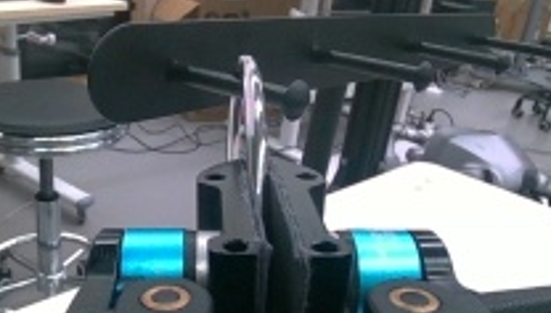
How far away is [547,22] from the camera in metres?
4.062

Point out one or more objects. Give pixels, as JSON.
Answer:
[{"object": "metal key ring", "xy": [252, 115]}]

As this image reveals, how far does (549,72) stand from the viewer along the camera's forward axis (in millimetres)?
3761

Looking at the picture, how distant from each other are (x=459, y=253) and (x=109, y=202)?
1466mm

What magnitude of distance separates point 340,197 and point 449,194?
119 mm

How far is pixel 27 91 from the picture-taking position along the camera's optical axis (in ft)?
3.626

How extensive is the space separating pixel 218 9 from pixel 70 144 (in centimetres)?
159.2

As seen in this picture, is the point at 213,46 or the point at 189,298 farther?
the point at 213,46

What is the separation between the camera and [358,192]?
57.8cm

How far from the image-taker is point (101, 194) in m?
1.821

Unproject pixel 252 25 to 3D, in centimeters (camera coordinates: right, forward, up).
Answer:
(-0.7, 17.1, 3.8)

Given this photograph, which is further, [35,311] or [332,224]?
[332,224]

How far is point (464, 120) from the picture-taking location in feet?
10.022

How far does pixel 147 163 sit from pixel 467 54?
195.5 centimetres

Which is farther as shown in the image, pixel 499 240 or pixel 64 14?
pixel 64 14

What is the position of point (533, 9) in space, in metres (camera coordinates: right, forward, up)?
(1.588, 3.874, 0.903)

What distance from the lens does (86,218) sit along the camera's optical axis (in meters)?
1.677

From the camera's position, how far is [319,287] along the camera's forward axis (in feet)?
0.271
